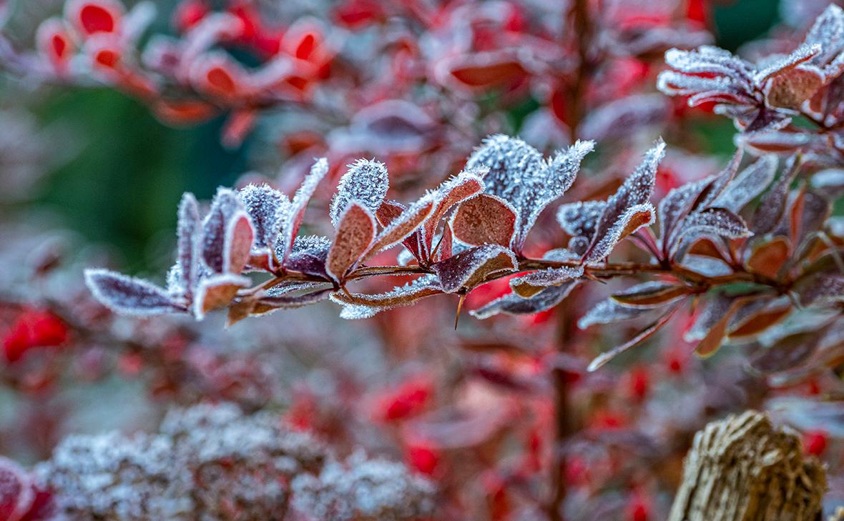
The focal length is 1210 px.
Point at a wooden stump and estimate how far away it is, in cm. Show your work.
Pixel: (748, 474)
Edges: (684, 473), (825, 477)
Size in pixels = sqrt((825 - 684)^2 + (477 - 473)^2) = 141 px
Actual size ≈ 3.6 cm
Depth = focal length * actual size / size in pixels = 1210 * 3.6 / 141 = 30.9 cm
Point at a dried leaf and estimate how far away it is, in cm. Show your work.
Pixel: (129, 294)
Edges: (85, 280), (186, 310)
Size in pixels = sqrt((186 - 85)^2 + (310 - 280)^2) = 105 px
Actual size ≈ 2.1 cm
Depth = focal length * actual size / size in pixels = 1210 * 2.1 / 105 = 24.2 cm
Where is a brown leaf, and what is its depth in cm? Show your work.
Pixel: (653, 295)
Edges: (614, 299), (693, 290)
Size in pixels = sqrt((693 - 614)^2 + (299 - 290)^2) = 80 px
Actual size ≈ 2.0 cm
Depth = focal length * actual size / size in pixels = 1210 * 2.0 / 80 = 30.2 cm
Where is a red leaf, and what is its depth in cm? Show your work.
Pixel: (473, 266)
Edges: (439, 277), (514, 254)
Size in pixels = sqrt((514 - 439)^2 + (277 - 254)^2) = 78 px
Actual size ≈ 1.7 cm
Depth = focal length * actual size / size in pixels = 1210 * 1.7 / 78 = 26.4 cm
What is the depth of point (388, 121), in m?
0.442
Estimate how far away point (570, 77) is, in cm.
44.6
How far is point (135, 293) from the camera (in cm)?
24.8
